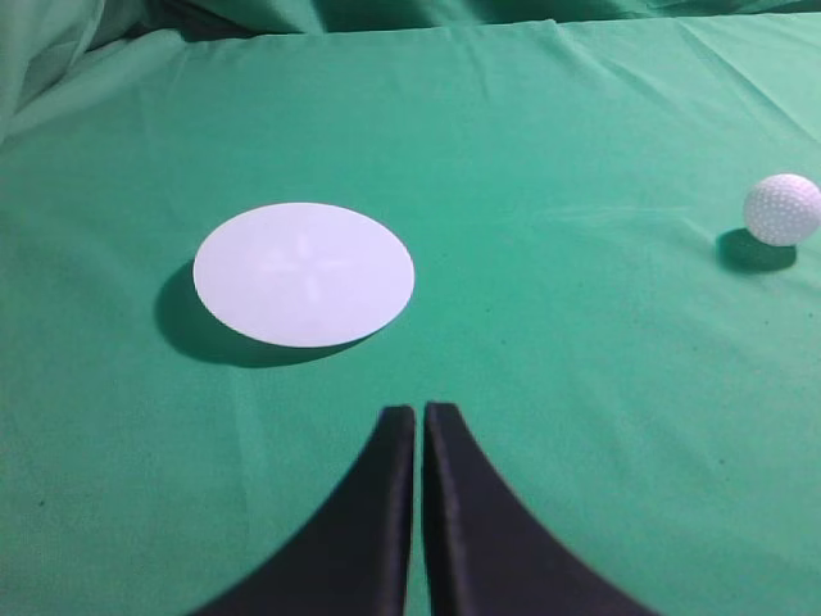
Prompt: Trimming one side off the image so that the ball is cut out, which side goes, the right or left?
Response: right

Prompt: After a vertical cut through the gripper's center, which piece, right or left, should I keep to hold on to the ball?
Response: right

Prompt: If a printed copy of the photo were rotated by 180 degrees once, where would the green table cloth at pixel (559, 172) be, right or left?
Response: left

